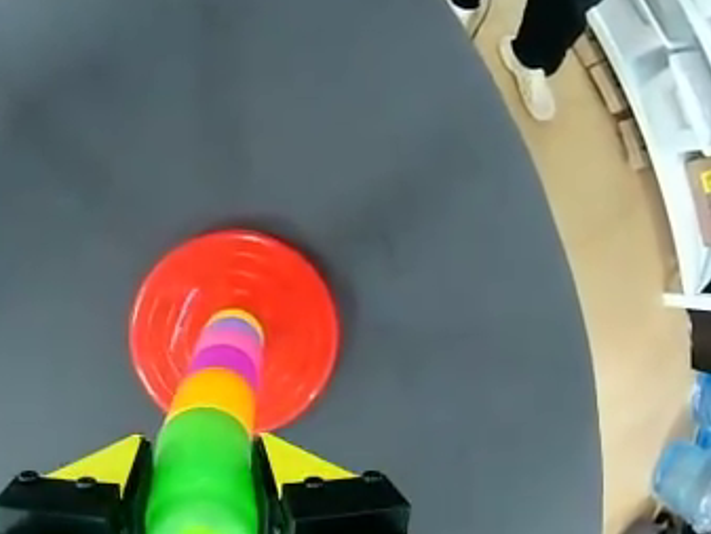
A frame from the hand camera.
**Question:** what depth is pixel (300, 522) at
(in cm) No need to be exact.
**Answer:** Roughly 9cm from the viewpoint.

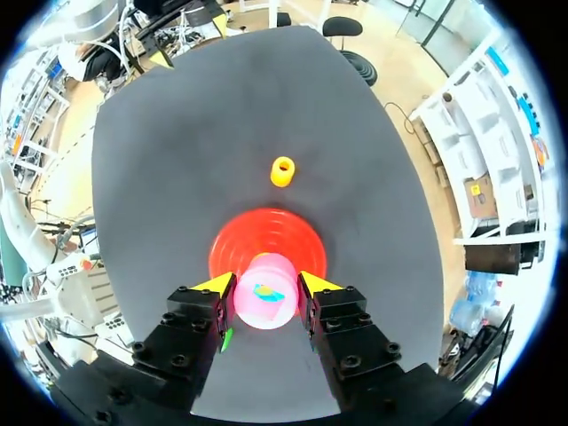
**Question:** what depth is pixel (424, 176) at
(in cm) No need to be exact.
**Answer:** Roughly 104cm from the viewpoint.

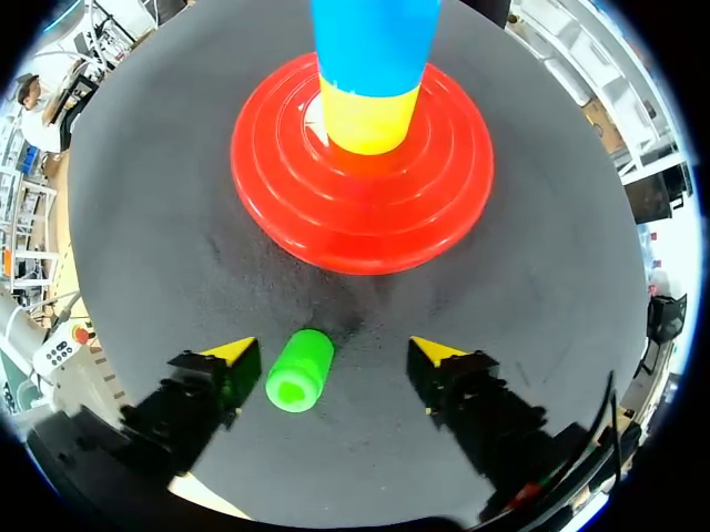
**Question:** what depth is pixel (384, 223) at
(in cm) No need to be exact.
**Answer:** Roughly 11cm from the viewpoint.

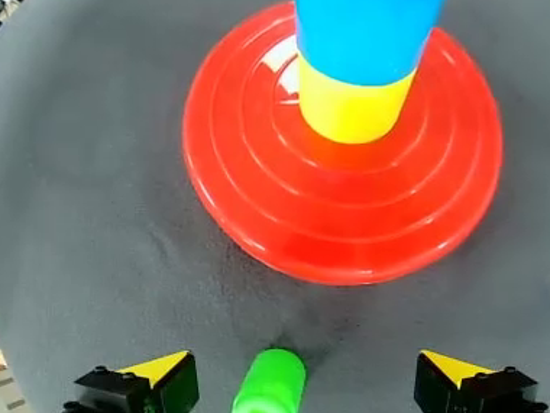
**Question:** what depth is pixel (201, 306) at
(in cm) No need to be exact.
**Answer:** Roughly 15cm from the viewpoint.

